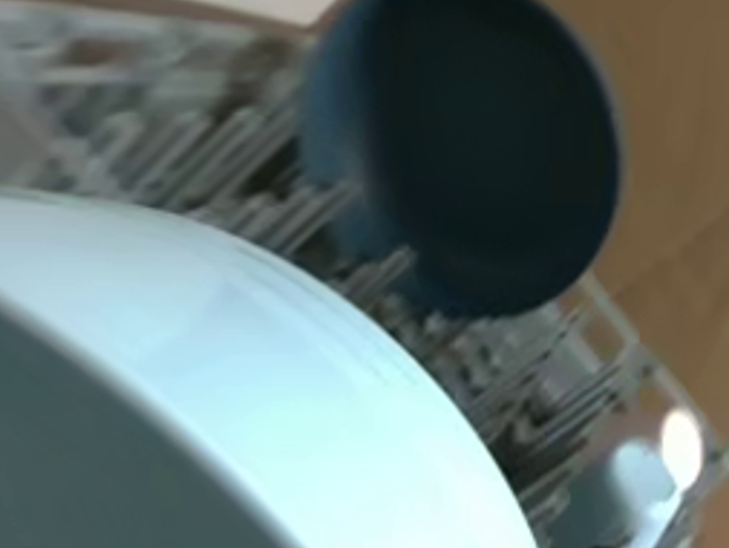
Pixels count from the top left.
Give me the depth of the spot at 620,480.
Approx. 22.3 inches
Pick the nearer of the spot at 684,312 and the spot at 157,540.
The spot at 157,540
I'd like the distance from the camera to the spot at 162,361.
Approx. 2.7 inches
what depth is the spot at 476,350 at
Approx. 28.3 inches
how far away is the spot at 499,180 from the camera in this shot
Approx. 21.9 inches
